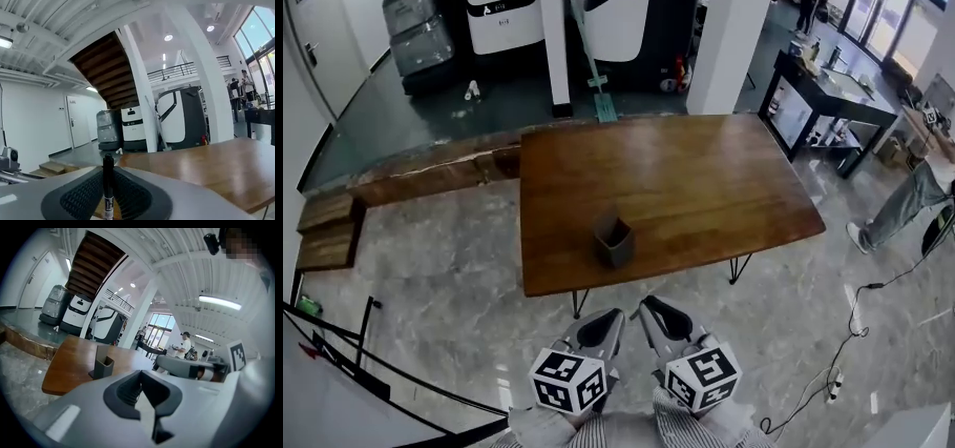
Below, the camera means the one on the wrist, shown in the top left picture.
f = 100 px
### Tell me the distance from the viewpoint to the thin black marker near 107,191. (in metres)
0.09 meters.

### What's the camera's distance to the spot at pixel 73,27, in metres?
1.28 meters.

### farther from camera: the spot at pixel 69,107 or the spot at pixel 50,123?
The spot at pixel 69,107.

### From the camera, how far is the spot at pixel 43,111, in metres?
2.01 meters.

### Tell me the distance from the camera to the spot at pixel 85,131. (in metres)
3.47 meters.

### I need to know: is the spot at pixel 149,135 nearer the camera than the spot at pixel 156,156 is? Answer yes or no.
No.

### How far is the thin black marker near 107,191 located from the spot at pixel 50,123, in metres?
3.20 meters.

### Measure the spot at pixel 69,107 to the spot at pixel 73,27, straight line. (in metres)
2.52 meters.

